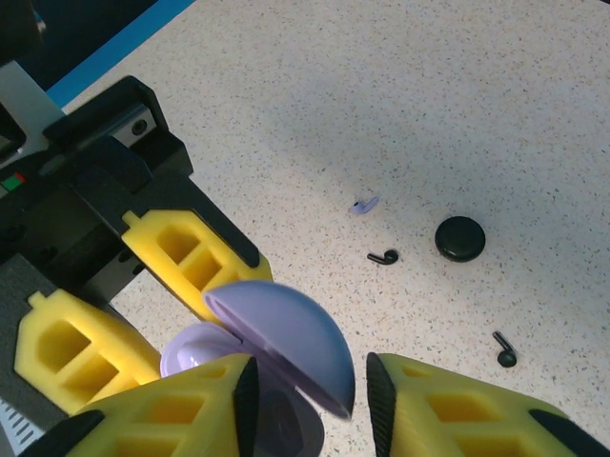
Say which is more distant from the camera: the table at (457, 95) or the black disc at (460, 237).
the table
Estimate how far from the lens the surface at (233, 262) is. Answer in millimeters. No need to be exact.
110 millimeters
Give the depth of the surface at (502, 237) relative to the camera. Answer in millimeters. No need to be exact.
390 millimeters
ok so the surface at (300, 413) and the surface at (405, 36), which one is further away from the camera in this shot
the surface at (405, 36)
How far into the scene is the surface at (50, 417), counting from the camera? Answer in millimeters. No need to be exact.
89 millimeters
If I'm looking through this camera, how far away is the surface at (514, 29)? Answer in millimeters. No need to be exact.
478 millimeters
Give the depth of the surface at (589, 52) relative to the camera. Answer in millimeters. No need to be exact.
447 millimeters
